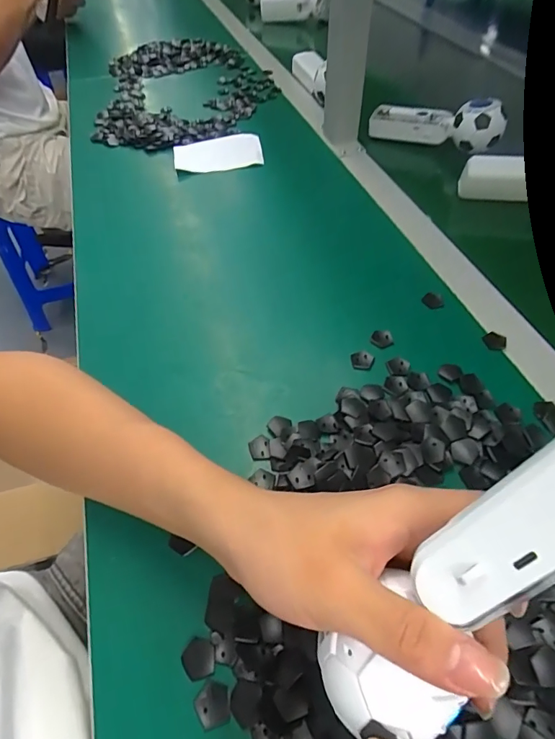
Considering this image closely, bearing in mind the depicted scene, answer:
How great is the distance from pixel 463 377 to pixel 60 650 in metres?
0.39

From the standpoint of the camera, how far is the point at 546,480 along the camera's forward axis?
5.31 inches

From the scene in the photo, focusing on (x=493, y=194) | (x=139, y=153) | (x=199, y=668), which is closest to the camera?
(x=199, y=668)

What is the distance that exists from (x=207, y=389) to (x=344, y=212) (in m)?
0.28

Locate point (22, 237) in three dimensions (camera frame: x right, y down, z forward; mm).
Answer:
(-865, -449, 1459)

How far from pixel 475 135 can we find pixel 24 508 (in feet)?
3.25

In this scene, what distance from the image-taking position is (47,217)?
109.1 centimetres

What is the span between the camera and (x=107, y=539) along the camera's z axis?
0.28 m

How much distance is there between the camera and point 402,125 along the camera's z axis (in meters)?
0.57

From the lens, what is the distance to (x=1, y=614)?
0.35 m

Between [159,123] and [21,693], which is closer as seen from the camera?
[21,693]

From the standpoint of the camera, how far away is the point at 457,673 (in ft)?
0.46

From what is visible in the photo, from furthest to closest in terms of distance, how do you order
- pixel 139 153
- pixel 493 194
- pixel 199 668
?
pixel 139 153
pixel 493 194
pixel 199 668

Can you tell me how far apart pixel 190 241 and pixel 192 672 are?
390 millimetres

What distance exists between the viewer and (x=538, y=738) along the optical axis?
0.21 meters

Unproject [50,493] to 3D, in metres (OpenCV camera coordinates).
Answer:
(-0.459, 0.251, 0.866)

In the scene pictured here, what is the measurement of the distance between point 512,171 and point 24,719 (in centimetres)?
65.9

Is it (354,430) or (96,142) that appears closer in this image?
(354,430)

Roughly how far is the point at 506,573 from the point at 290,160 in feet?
1.74

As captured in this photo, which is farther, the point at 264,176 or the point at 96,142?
the point at 96,142

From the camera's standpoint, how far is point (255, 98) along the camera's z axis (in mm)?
693

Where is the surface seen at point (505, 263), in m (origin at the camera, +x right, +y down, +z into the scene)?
(0.291, -0.135, 0.547)

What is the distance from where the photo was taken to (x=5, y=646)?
32.9 centimetres
